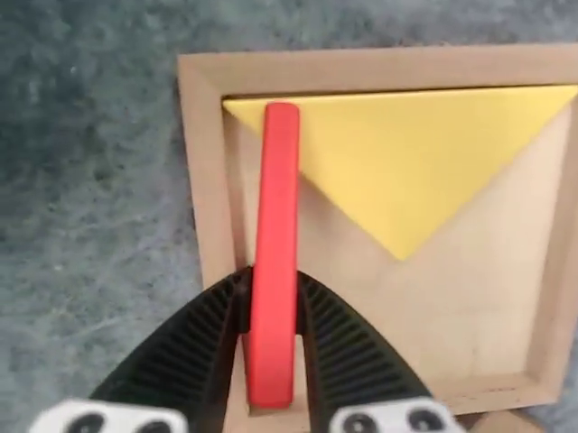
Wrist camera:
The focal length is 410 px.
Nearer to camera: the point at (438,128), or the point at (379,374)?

The point at (379,374) is nearer the lens.

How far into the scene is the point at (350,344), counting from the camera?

It's 9.5 centimeters away.

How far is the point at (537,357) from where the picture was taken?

About 15.8 centimeters.

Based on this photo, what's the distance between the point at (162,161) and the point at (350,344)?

It's about 7.2 centimeters.

